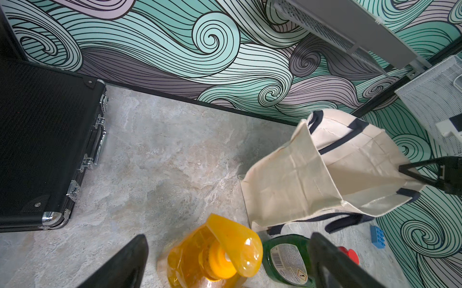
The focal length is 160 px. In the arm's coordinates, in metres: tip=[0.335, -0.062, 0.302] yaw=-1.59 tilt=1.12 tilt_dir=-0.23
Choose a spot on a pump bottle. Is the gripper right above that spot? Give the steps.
Pump bottle: at (212, 254)
Where the gripper would land: (188, 252)
Gap right in the picture ≈ 0.015 m
Gap up in the picture ≈ -0.004 m
Picture right, in the arm's axes = (cos(yaw), sin(yaw)) = (cos(-1.59), sin(-1.59)) = (-0.019, -1.000)
Picture up, in the arm's axes = (-sin(yaw), cos(yaw)) = (1.000, -0.019)
Move = gap right × picture right + gap up × picture up = 0.015 × (-0.019, -1.000) + (-0.004) × (1.000, -0.019) = (-0.004, -0.015) m
Target = tip + move = (0.335, -0.062) + (-0.004, -0.015) = (0.331, -0.077) m
Length of the move = √((-0.004)² + (-0.015)²) = 0.016 m
Lined up (within 0.02 m)? 0.016 < 0.02, so yes
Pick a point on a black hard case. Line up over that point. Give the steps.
Black hard case: at (42, 144)
Where the gripper would land: (188, 252)
Gap right in the picture ≈ -0.243 m
Gap up in the picture ≈ 0.146 m
Picture right, in the arm's axes = (cos(yaw), sin(yaw)) = (cos(-1.59), sin(-1.59)) = (-0.019, -1.000)
Picture up, in the arm's axes = (-sin(yaw), cos(yaw)) = (1.000, -0.019)
Move = gap right × picture right + gap up × picture up = -0.243 × (-0.019, -1.000) + 0.146 × (1.000, -0.019) = (0.151, 0.240) m
Target = tip + move = (0.335, -0.062) + (0.151, 0.240) = (0.486, 0.178) m
Length of the move = √(0.151² + 0.240²) = 0.284 m
Lined up to begin with (within 0.02 m)? 0.284 ≥ 0.02, so no
